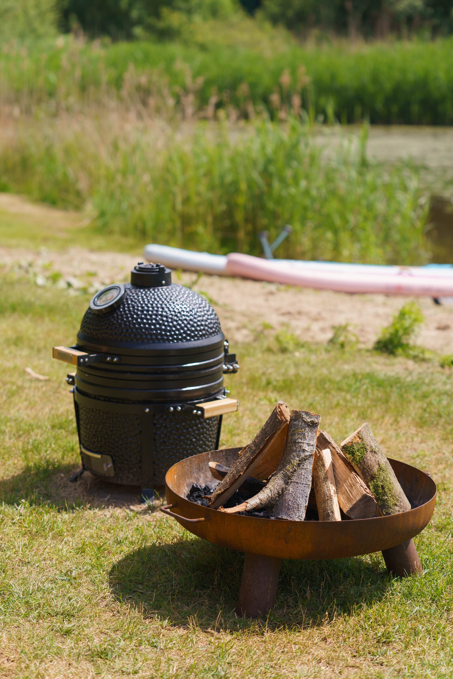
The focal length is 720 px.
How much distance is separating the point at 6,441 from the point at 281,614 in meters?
1.95

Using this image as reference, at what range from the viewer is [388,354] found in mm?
5781

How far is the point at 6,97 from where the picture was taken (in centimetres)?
1364

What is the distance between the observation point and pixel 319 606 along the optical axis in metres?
2.50

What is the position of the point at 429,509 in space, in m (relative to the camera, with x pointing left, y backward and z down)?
(-0.71, -2.50, 0.59)

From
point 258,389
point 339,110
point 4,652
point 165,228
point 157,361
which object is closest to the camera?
point 4,652

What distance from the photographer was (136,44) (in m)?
23.4

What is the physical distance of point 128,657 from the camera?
218 cm

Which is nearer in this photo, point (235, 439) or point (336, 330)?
point (235, 439)

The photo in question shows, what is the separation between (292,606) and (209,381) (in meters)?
1.10

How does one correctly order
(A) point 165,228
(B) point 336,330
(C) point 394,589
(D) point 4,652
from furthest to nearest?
(A) point 165,228 > (B) point 336,330 > (C) point 394,589 > (D) point 4,652

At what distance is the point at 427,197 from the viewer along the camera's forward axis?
10.1m

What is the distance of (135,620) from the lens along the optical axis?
2.38 metres

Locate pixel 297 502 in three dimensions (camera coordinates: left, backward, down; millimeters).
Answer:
(-242, -2447, 557)

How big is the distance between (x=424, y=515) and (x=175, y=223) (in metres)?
7.84

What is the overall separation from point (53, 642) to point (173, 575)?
0.55 m

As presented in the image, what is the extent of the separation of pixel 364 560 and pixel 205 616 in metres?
0.74

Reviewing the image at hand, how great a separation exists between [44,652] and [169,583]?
56 centimetres

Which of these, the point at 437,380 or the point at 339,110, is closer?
the point at 437,380

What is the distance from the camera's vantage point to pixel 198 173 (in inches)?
374

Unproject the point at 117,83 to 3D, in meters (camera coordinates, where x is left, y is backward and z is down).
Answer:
(2.71, -17.73, -6.34)

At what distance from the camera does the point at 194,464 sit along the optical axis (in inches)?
114

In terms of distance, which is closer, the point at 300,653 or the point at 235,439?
the point at 300,653
